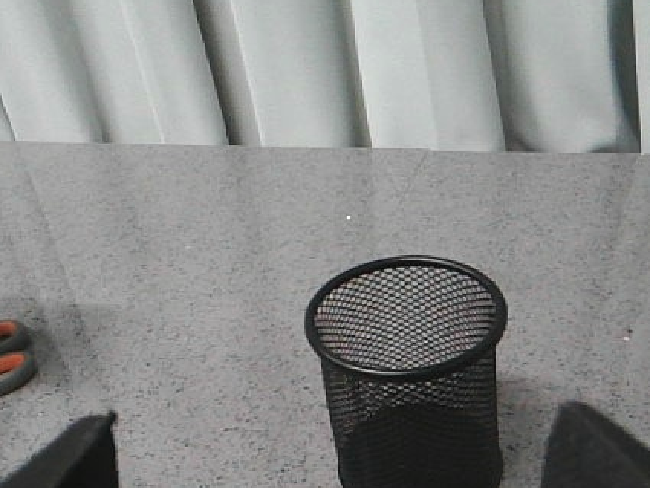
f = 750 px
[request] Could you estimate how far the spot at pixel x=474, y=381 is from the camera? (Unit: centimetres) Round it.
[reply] 31
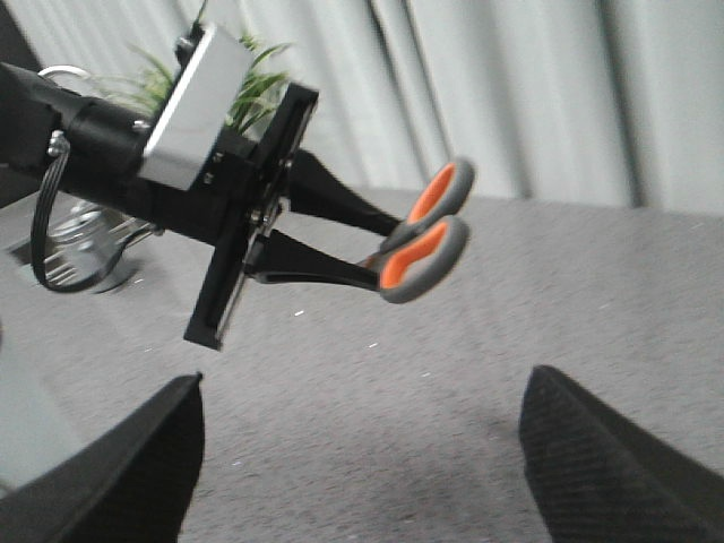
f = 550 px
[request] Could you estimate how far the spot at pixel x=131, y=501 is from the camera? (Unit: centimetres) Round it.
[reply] 8
